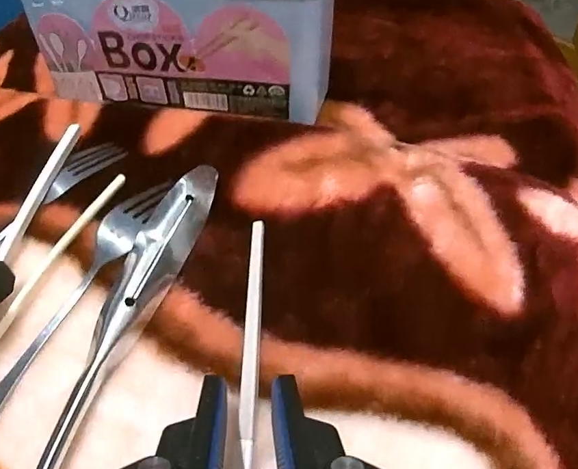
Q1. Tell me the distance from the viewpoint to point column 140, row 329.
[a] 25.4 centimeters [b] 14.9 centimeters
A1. [b]

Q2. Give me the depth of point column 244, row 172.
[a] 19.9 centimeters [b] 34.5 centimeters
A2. [a]

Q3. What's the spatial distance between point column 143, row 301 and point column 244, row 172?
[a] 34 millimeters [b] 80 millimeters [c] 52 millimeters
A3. [b]

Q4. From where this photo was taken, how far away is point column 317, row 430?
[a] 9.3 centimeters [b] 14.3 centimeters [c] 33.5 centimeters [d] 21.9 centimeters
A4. [a]

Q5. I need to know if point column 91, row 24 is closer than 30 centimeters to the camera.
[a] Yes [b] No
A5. [a]

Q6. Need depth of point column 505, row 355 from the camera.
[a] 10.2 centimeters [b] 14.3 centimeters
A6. [b]

